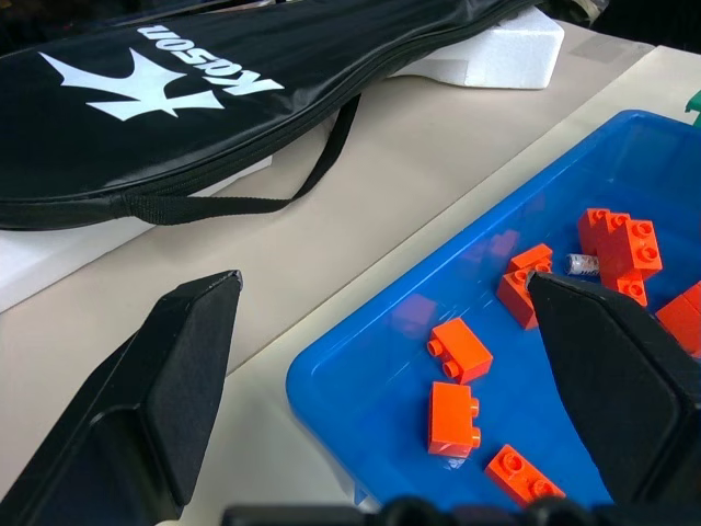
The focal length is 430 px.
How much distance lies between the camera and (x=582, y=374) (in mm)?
78

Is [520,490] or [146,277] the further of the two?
[146,277]

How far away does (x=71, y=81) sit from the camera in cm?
27.9

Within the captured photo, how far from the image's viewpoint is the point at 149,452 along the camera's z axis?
6.1 centimetres

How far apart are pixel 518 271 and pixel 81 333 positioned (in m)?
0.255

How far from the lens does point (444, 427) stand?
7.50 inches

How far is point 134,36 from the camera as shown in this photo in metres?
0.331

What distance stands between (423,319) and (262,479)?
4.12 inches

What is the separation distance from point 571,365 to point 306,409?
0.098 m

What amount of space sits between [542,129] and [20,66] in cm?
42.9

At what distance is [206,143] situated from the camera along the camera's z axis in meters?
0.238

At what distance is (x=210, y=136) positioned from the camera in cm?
24.2

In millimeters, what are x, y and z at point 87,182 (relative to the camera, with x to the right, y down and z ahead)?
(-131, -41, 214)

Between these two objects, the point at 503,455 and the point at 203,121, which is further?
the point at 203,121

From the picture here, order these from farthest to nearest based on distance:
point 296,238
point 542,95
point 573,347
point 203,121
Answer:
point 542,95
point 296,238
point 203,121
point 573,347

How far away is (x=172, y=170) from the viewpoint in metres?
0.225

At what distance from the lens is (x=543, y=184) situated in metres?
0.254

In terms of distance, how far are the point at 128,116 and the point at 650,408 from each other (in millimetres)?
280

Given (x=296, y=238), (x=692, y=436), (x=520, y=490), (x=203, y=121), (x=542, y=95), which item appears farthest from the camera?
(x=542, y=95)

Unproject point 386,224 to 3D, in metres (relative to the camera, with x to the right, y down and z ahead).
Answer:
(0.027, -0.029, 0.318)

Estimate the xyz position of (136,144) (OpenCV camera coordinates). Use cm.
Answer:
(-11.7, -6.6, 23.6)

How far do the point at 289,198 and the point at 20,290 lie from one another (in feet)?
0.590

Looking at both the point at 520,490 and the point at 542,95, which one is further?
the point at 542,95
